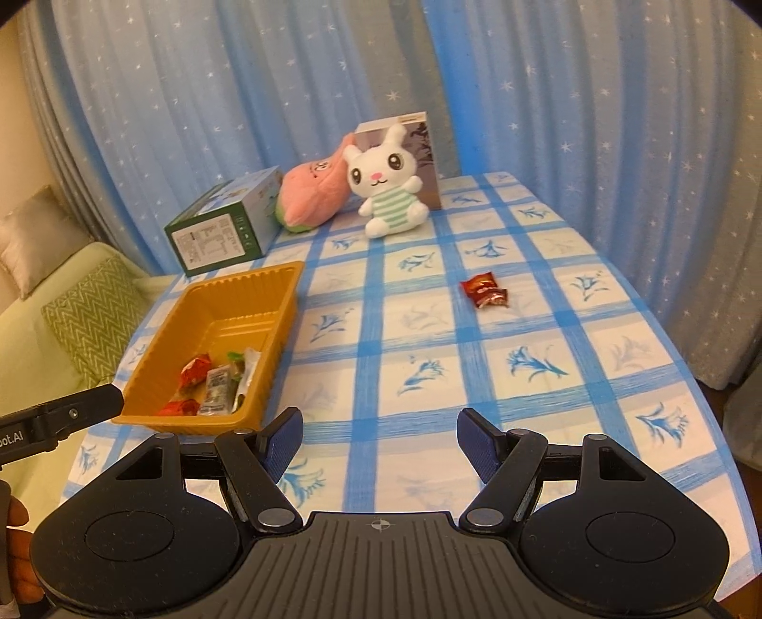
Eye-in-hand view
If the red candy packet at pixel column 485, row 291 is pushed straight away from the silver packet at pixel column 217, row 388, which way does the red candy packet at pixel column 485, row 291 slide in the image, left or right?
right
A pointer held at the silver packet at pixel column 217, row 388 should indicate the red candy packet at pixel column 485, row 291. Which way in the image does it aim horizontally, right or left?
right
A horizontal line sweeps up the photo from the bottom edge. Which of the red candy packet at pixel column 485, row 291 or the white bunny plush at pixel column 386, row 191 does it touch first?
the red candy packet
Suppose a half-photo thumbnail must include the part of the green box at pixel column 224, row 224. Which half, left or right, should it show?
left
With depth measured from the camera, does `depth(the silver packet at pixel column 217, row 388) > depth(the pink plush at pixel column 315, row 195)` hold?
no
